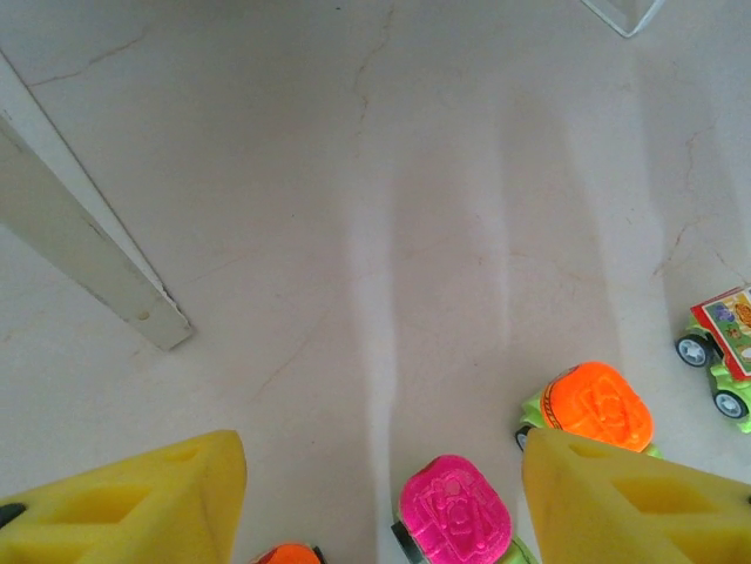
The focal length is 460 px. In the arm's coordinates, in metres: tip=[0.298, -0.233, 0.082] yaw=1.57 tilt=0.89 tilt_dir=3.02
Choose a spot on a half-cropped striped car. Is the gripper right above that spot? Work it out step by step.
Half-cropped striped car: at (728, 341)
Where the gripper would land: (354, 469)
Error right in the image ≈ 0.134 m
Error up in the image ≈ 0.041 m
Image right, in the arm's axes = (cos(yaw), sin(yaw)) = (cos(1.57), sin(1.57)) = (0.001, 1.000)
Image up, in the arm's axes = (-sin(yaw), cos(yaw)) = (-1.000, 0.001)
Move = error right · image right + error up · image up = 0.134 · (0.001, 1.000) + 0.041 · (-1.000, 0.001) = (-0.041, 0.134) m
Target = tip + move = (0.298, -0.233) + (-0.041, 0.134) = (0.257, -0.099) m
Length of the move = √((-0.041)² + 0.134²) = 0.140 m
Lined up (within 0.02 m)? 0.140 ≥ 0.02, so no
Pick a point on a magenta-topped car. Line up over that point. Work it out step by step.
Magenta-topped car: at (455, 511)
Where the gripper would land: (354, 469)
Error right in the image ≈ 0.025 m
Error up in the image ≈ -0.012 m
Image right, in the arm's axes = (cos(yaw), sin(yaw)) = (cos(1.57), sin(1.57)) = (0.001, 1.000)
Image up, in the arm's axes = (-sin(yaw), cos(yaw)) = (-1.000, 0.001)
Move = error right · image right + error up · image up = 0.025 · (0.001, 1.000) + (-0.012) · (-1.000, 0.001) = (0.012, 0.025) m
Target = tip + move = (0.298, -0.233) + (0.012, 0.025) = (0.310, -0.208) m
Length of the move = √(0.012² + 0.025²) = 0.028 m
Lined up to begin with (within 0.02 m)? 0.028 ≥ 0.02, so no
